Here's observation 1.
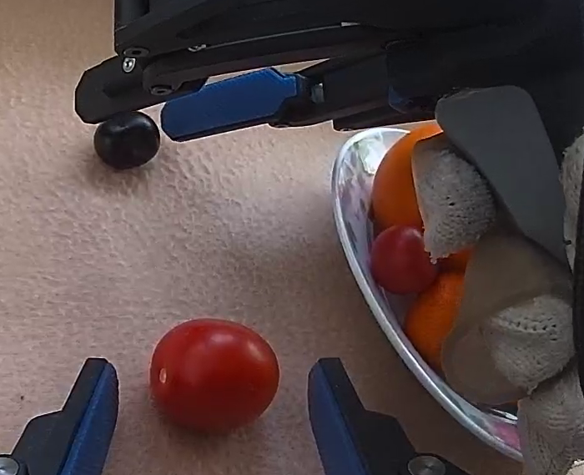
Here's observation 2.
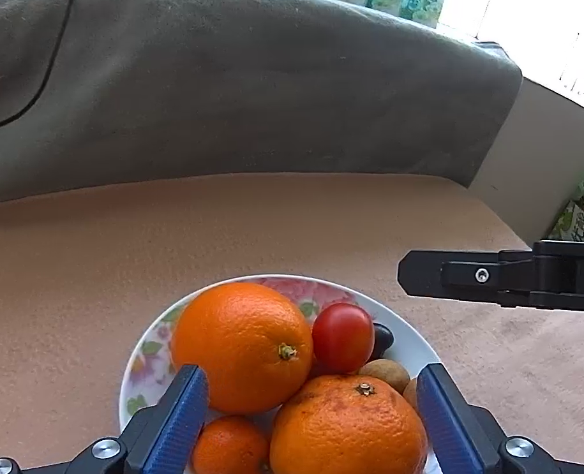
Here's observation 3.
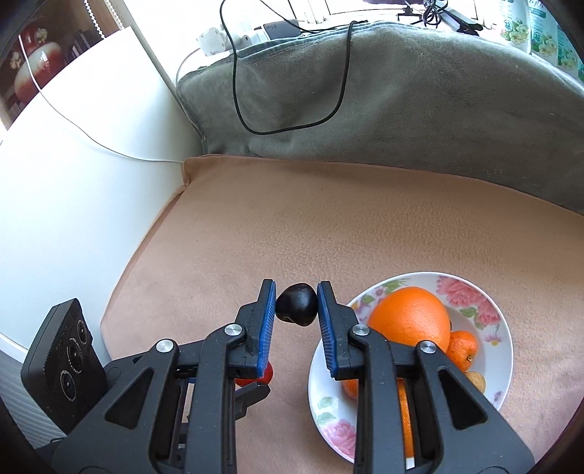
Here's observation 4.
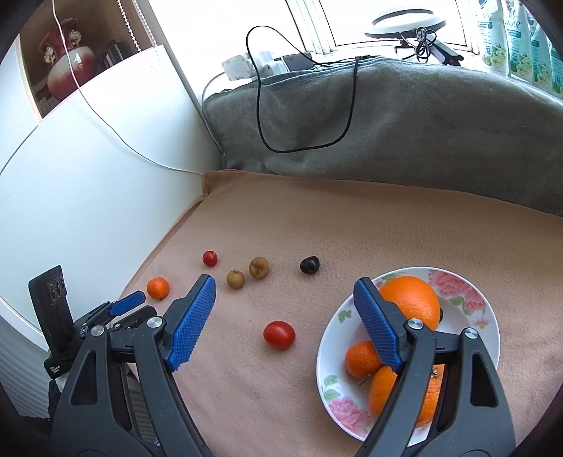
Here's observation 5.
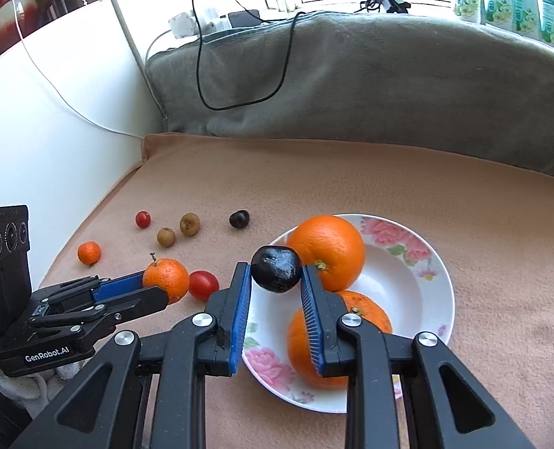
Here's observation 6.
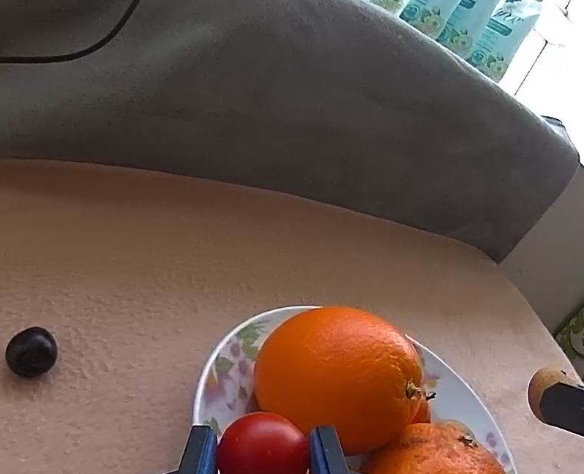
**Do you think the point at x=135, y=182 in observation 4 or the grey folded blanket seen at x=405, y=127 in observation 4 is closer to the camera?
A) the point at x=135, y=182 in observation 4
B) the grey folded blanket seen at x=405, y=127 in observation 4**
B)

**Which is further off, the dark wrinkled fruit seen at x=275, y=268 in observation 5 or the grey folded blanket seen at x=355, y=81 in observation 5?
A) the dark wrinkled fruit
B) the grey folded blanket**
B)

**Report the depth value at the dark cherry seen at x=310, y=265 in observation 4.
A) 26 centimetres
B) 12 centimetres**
A)

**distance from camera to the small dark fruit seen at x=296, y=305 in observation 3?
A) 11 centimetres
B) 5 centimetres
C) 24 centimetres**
A)

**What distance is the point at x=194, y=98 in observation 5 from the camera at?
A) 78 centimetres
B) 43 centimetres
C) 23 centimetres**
B)

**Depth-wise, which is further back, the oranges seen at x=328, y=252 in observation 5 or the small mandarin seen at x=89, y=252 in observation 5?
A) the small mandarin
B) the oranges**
A)

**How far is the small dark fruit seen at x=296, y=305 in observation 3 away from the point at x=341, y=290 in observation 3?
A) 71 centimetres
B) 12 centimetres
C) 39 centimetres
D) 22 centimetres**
B)

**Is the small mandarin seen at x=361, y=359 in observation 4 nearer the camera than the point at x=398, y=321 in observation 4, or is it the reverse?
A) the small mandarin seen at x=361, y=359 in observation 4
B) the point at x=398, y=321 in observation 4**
B)

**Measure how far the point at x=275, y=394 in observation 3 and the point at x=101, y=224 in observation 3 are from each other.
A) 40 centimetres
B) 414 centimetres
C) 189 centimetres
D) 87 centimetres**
A)

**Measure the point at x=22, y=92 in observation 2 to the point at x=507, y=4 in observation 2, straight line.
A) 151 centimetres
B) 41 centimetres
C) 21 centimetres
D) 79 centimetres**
A)

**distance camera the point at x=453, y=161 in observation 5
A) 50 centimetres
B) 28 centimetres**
B)

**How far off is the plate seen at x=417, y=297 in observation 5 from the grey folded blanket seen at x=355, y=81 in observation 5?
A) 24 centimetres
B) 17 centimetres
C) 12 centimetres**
A)

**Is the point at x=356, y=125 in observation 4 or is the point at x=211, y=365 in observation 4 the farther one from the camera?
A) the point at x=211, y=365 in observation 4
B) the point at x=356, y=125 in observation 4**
B)

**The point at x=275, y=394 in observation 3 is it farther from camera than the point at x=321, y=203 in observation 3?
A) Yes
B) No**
B)

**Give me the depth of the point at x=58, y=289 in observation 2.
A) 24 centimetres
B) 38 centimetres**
A)

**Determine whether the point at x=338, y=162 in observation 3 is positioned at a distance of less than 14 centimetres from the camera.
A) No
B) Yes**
A)

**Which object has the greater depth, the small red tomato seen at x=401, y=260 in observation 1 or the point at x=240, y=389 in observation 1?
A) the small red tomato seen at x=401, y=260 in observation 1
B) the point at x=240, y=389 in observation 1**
A)

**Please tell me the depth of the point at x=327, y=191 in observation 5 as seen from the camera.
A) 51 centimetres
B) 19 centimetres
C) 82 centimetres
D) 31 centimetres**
D)

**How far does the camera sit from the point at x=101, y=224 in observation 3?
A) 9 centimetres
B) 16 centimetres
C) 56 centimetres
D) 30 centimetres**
D)

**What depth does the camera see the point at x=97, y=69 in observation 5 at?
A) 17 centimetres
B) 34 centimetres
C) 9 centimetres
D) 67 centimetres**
B)

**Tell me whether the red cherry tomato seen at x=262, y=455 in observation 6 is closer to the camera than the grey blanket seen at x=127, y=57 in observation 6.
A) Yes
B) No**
A)

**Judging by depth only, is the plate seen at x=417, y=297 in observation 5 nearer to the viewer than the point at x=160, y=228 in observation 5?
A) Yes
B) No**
A)

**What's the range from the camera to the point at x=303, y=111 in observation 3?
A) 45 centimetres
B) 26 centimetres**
B)

